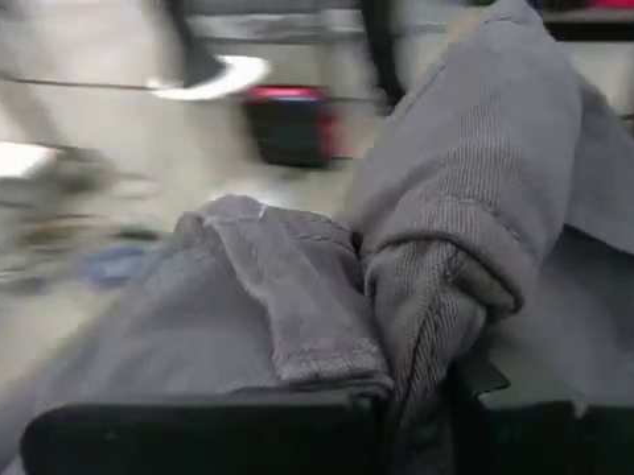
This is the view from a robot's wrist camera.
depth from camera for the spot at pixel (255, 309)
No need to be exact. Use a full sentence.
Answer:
The camera sees the spot at pixel (255, 309) at a depth of 0.08 meters.
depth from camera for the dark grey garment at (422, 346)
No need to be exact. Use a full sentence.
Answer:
The camera sees the dark grey garment at (422, 346) at a depth of 0.07 meters.
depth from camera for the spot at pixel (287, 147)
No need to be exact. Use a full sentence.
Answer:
The camera sees the spot at pixel (287, 147) at a depth of 2.24 meters.
